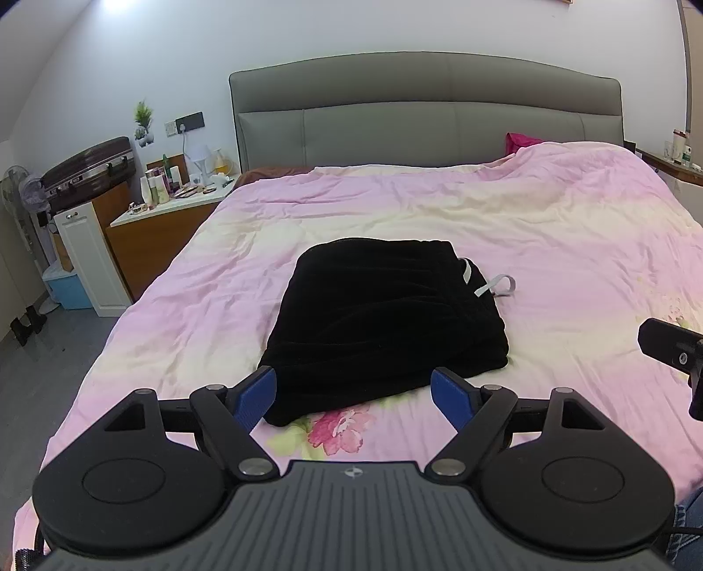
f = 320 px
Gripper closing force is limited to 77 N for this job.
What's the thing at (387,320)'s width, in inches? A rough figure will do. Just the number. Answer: 13
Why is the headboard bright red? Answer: It isn't; the headboard is grey.
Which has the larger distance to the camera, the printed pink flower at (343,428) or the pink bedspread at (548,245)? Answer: pink bedspread
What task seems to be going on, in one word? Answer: Folding
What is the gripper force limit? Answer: 77 N
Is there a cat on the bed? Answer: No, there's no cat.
